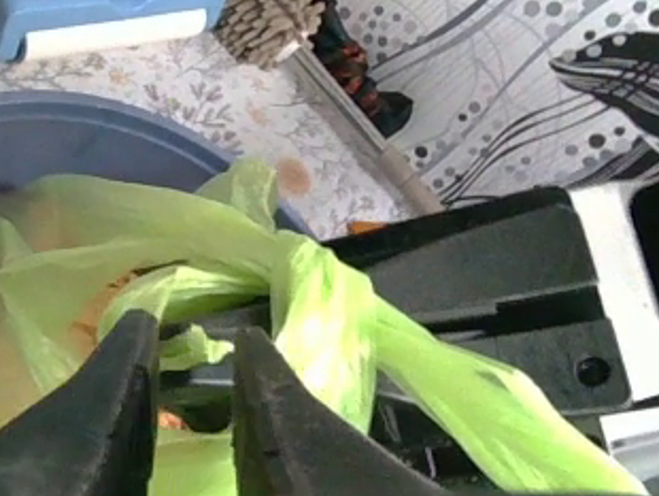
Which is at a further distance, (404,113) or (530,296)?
(404,113)

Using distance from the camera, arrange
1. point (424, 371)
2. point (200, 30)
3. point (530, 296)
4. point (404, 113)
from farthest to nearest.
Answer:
point (404, 113), point (200, 30), point (530, 296), point (424, 371)

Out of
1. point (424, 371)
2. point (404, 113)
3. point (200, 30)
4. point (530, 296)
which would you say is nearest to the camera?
point (424, 371)

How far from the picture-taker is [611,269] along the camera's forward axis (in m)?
0.223

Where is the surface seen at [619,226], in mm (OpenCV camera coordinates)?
(76, -6, 232)

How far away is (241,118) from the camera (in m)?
0.792

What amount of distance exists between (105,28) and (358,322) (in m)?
0.582

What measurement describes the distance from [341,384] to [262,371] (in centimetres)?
5.2

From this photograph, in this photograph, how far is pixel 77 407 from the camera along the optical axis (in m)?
0.095

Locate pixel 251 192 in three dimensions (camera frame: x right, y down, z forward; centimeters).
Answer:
(-2.1, -1.5, 21.7)

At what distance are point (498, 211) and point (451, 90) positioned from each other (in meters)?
0.733

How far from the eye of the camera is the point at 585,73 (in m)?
0.834

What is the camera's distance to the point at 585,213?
0.743 feet

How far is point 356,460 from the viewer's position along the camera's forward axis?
0.086m

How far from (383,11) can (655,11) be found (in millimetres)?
275

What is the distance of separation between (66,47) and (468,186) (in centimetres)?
49.2

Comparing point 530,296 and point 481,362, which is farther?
point 530,296

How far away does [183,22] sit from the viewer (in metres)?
0.750

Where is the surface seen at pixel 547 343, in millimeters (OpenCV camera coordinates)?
(50, 23, 204)

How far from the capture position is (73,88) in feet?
2.249

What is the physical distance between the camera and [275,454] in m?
0.087

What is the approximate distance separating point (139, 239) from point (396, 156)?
69.7cm
